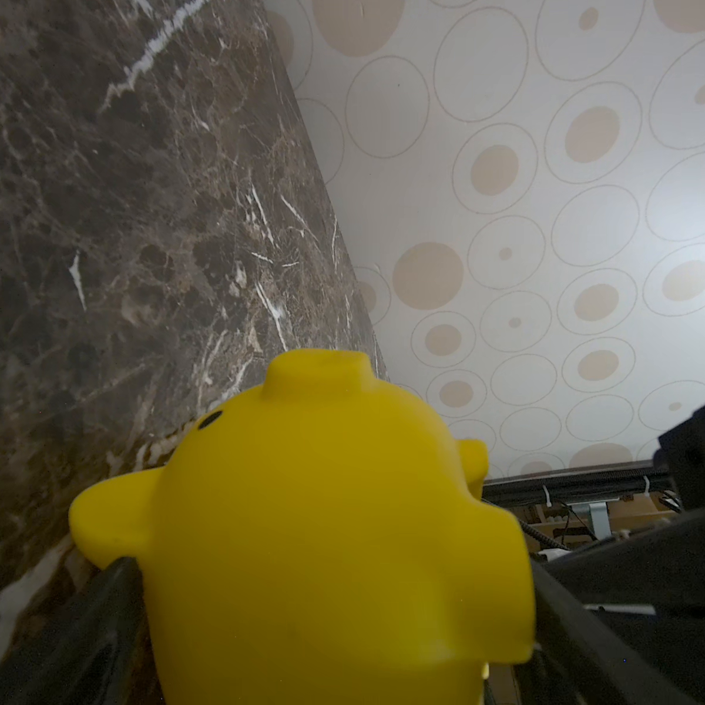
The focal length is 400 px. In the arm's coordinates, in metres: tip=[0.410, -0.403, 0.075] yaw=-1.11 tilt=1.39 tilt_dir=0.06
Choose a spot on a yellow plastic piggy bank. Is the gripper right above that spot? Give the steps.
Yellow plastic piggy bank: at (337, 581)
Spot straight below the gripper: (122, 594)
Offset right in the picture ≈ -0.023 m (as if seen from straight overhead; perspective puts the point's pixel right of the landing spot)
Offset up in the picture ≈ -0.006 m (as if seen from straight overhead; perspective puts the point's pixel above the landing spot)
Picture right, in the arm's axes = (cos(yaw), sin(yaw)) = (cos(-1.11), sin(-1.11)) = (0.445, -0.896)
Picture up, in the arm's axes = (-sin(yaw), cos(yaw)) = (0.896, 0.445)
Move = offset right · picture right + offset up · picture up = -0.023 · (0.445, -0.896) + (-0.006) · (0.896, 0.445) = (-0.016, 0.018) m
New position = tip + move = (0.410, -0.403) + (-0.016, 0.018) = (0.394, -0.385) m
Length of the move = √((-0.016)² + 0.018²) = 0.024 m
Lined up (within 0.02 m)? 0.024 ≥ 0.02, so no
